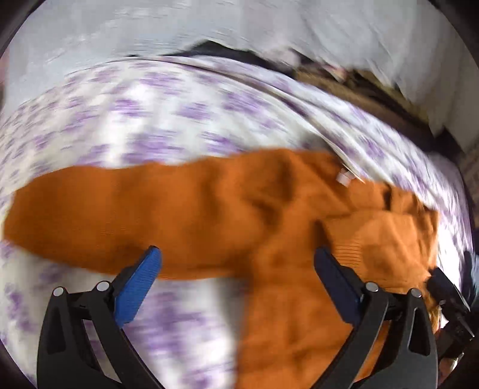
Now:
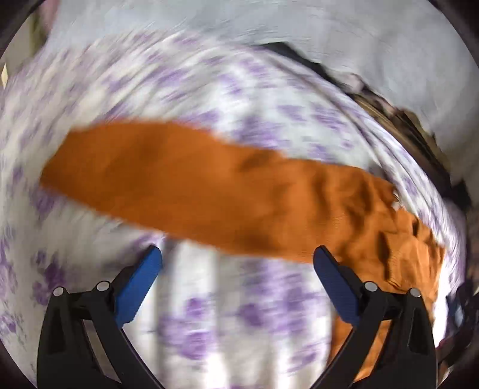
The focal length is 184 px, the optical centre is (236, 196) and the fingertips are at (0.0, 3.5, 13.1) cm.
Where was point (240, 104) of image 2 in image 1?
[133, 124]
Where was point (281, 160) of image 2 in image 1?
[159, 171]
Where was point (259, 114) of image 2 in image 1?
[152, 128]
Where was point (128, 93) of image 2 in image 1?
[49, 145]
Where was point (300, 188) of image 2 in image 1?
[179, 195]
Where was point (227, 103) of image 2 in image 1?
[118, 128]
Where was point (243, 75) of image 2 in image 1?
[143, 92]
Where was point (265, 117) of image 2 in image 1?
[159, 128]
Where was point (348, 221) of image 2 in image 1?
[254, 218]
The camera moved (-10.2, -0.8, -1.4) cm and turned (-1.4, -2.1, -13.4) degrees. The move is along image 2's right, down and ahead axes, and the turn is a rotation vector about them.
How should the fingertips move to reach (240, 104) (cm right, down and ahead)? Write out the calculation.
In image 1: (133, 124)
Lens distortion: too large to triangulate
Estimated depth ≈ 20.8 cm
Right of the camera ≈ 0.5 cm
Down from the camera ≈ -11.4 cm
From the fingertips = (right, down, depth) − fingertips = (0.5, -11.4, 20.8) − (0.0, 3.5, 13.1) = (0.5, -14.9, 7.7) cm
Would the fingertips close on that exact spot? no
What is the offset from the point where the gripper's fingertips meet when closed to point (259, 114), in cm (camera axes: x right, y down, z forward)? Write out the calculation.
In image 1: (152, 128)
Lens distortion: too large to triangulate
Estimated depth ≈ 21.1 cm
Right of the camera ≈ 2.8 cm
Down from the camera ≈ -10.1 cm
From the fingertips = (right, down, depth) − fingertips = (2.8, -10.1, 21.1) − (0.0, 3.5, 13.1) = (2.8, -13.6, 8.0) cm
Would the fingertips close on that exact spot? no
